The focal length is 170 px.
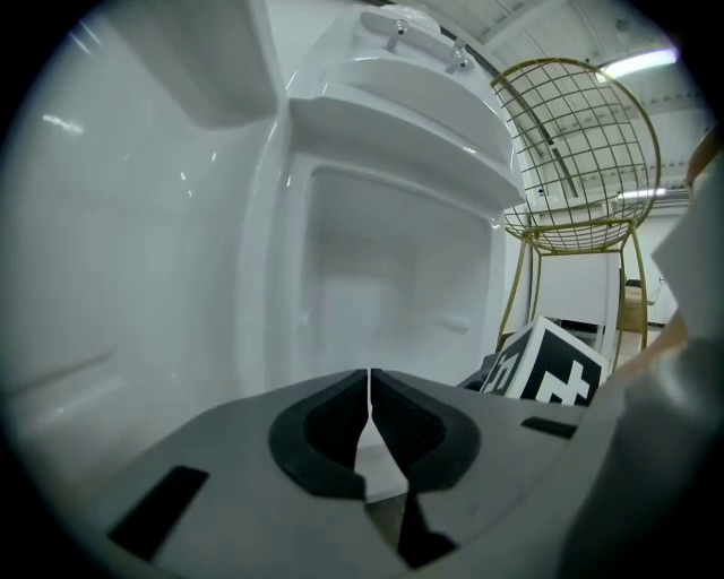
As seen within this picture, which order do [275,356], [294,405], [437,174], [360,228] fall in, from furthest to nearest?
[360,228]
[437,174]
[275,356]
[294,405]

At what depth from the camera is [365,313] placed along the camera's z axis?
317mm

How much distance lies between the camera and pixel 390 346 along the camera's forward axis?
334 millimetres

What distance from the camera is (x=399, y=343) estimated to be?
0.338 m

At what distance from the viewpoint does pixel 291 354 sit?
12.9 centimetres

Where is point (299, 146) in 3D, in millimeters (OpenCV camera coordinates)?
(-57, -124, 119)

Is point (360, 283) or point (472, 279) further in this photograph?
point (360, 283)

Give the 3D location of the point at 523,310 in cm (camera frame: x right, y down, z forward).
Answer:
(81.5, 11.6, 68.5)

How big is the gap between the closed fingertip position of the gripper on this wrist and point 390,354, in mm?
244

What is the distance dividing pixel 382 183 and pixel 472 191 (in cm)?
11.3

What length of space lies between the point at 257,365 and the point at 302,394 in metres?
0.062

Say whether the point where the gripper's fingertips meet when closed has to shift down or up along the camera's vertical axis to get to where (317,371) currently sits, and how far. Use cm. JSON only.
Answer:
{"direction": "down", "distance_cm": 10.1}

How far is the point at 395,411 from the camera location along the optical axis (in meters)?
0.077

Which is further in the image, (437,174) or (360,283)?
(360,283)

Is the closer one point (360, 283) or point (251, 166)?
point (251, 166)

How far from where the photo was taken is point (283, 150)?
0.105 meters

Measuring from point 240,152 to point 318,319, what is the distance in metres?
0.257

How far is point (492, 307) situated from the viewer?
0.198m

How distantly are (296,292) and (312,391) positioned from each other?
79mm

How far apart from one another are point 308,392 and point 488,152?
0.843 feet

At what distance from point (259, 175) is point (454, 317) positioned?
289 millimetres

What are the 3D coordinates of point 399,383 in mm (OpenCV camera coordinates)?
(19, 51, 82)

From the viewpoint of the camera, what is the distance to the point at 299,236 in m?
0.128

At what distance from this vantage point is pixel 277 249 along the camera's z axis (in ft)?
0.399

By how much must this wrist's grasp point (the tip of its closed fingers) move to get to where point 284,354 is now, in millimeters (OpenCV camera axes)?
(-73, 1, 17)

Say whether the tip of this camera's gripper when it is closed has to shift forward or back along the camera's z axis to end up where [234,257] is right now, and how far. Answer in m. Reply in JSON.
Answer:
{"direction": "back", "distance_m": 0.026}

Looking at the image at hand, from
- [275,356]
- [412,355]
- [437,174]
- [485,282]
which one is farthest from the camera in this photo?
[412,355]
